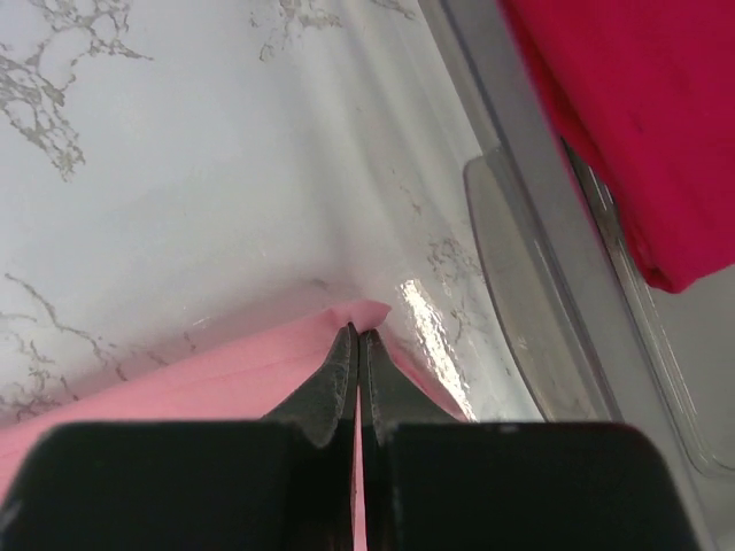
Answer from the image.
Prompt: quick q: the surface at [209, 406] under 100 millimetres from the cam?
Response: no

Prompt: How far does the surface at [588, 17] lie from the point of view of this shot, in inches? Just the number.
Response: 5.8

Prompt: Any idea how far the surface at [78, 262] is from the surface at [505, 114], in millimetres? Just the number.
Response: 169

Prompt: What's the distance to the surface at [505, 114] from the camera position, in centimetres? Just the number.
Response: 8.8

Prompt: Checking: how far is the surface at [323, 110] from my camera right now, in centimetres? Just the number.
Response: 17.4

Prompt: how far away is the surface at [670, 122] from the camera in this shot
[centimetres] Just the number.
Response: 15.1

